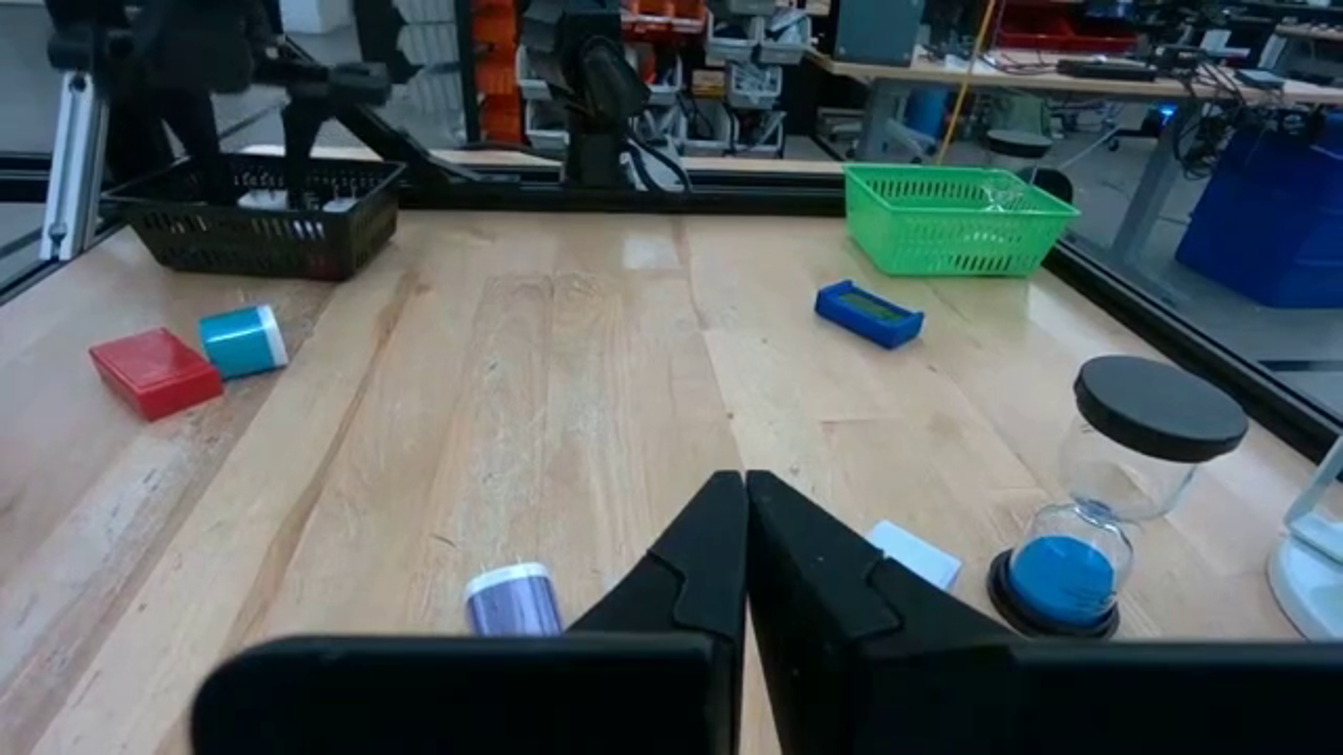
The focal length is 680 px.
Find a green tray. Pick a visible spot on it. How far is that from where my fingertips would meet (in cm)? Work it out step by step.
Where the fingertips would meet: pixel (742, 497), depth ≈ 10.9 cm
Green tray: pixel (945, 221), depth ≈ 49.4 cm
Ahead = object depth - fingertip depth = 49.4 - 10.9 = 38.5 cm
Right of the fingertips ≈ 18.5 cm
Down from the fingertips ≈ -13.5 cm
Total distance = sqrt(ahead^2 + right^2 + down^2) = sqrt(38.5^2 + 18.5^2 + (-13.5)^2) = 44.8 cm
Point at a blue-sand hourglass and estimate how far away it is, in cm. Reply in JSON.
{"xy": [1159, 422], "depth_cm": 20.0}
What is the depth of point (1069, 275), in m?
0.527
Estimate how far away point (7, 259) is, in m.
0.464
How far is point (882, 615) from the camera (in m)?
0.061
